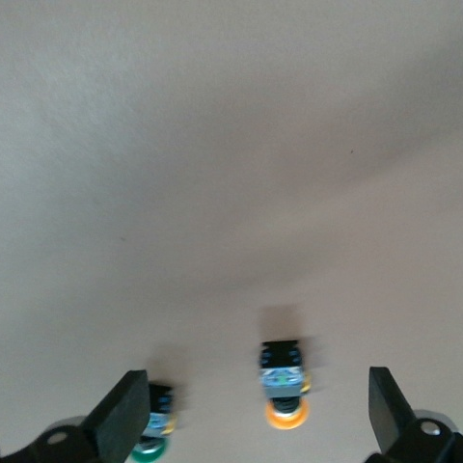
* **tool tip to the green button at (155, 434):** 25.1 centimetres.
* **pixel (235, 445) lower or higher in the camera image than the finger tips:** Lower.
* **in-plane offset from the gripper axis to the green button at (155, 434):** Left by 11.2 centimetres; down by 14.2 centimetres.
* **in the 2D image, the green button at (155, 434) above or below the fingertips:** Below.
